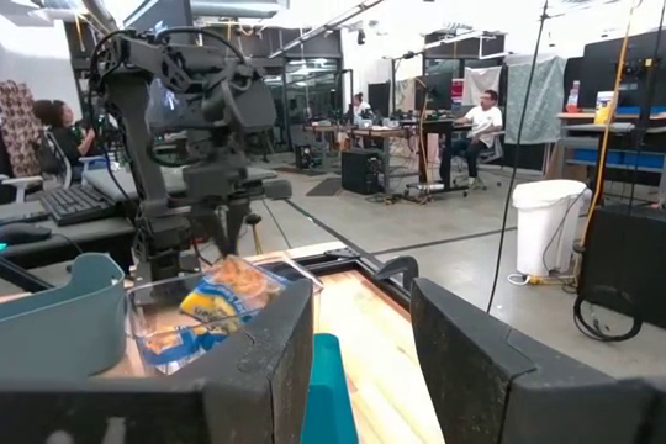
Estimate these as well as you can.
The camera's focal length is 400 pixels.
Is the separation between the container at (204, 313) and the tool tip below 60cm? Yes.
